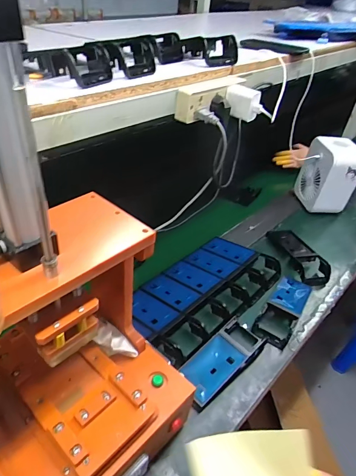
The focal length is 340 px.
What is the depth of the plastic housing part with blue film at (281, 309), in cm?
79.4
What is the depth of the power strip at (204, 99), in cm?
62.1
